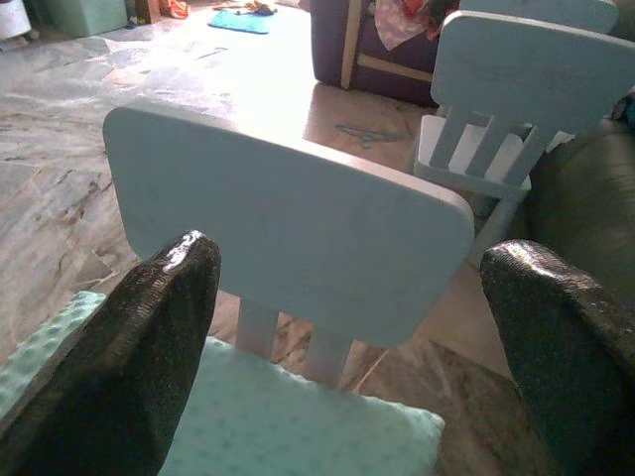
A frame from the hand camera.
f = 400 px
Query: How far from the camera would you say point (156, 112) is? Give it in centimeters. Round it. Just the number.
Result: 39
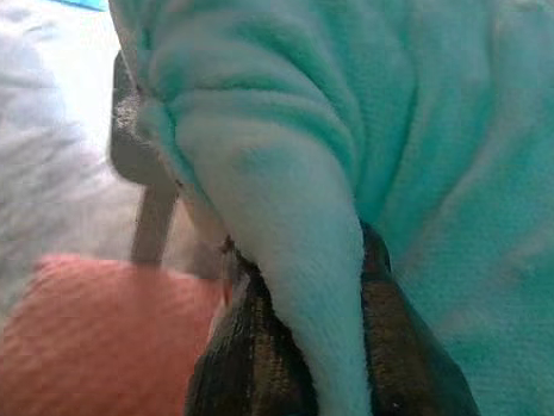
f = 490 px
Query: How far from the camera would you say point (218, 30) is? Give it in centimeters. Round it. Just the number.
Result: 11
